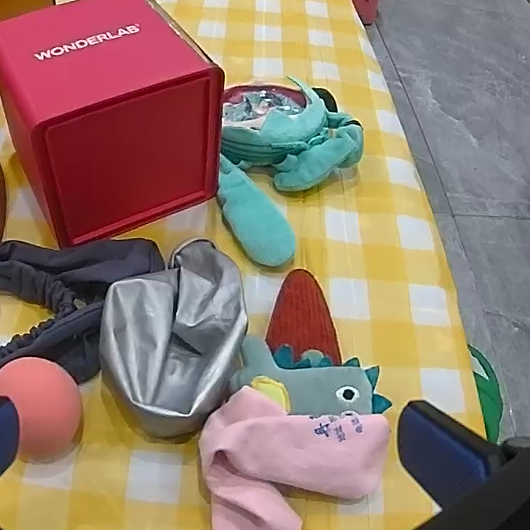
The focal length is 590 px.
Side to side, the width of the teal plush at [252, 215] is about 3.3cm.
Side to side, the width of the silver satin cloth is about 8.4cm.
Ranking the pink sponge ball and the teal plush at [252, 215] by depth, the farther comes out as the teal plush.
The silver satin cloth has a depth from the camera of 31.7cm.
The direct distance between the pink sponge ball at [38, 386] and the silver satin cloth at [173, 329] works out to 8.0cm.
